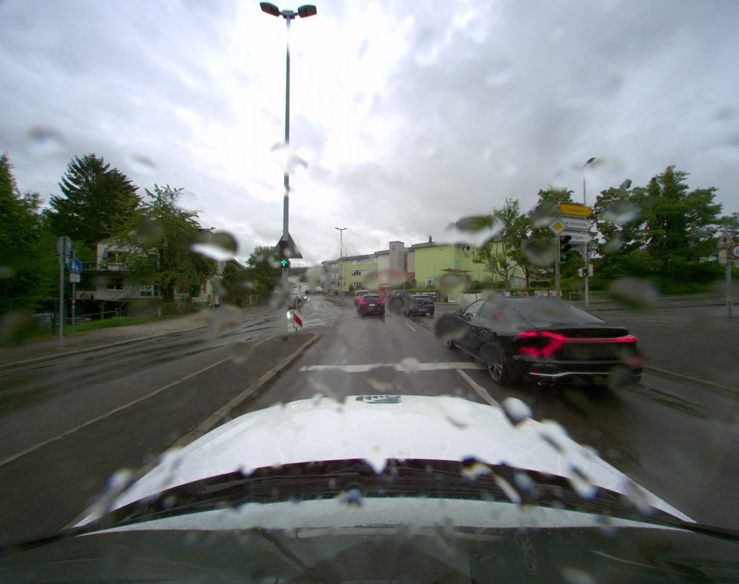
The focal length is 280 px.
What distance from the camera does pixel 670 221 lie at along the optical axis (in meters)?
34.3

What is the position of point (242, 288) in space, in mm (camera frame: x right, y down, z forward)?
(-14871, -218, 31068)

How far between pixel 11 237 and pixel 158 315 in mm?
17695

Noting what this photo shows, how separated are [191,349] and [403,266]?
5500 centimetres

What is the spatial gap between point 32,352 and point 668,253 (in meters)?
51.6

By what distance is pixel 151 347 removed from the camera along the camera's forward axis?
28.4 feet

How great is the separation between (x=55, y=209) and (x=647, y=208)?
46.9m

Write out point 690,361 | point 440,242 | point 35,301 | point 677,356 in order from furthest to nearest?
point 440,242
point 35,301
point 677,356
point 690,361

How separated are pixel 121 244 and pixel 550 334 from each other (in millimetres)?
31756

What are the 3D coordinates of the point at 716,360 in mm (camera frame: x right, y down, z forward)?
(6506, 1317, 5259)

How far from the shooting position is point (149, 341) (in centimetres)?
994

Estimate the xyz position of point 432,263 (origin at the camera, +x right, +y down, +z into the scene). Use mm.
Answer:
(11702, -5296, 56195)

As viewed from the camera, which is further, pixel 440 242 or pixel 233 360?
pixel 440 242

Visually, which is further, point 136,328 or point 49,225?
point 136,328

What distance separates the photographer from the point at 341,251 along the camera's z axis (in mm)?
38393

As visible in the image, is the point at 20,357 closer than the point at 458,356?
No

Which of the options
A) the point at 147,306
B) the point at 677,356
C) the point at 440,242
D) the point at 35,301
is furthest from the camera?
the point at 440,242

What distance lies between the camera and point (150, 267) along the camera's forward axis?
23658mm

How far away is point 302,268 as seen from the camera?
9.51 meters

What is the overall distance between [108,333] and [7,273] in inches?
135

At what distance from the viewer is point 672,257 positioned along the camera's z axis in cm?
3118

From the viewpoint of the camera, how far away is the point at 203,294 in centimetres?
3266

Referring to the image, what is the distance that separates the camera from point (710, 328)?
910cm
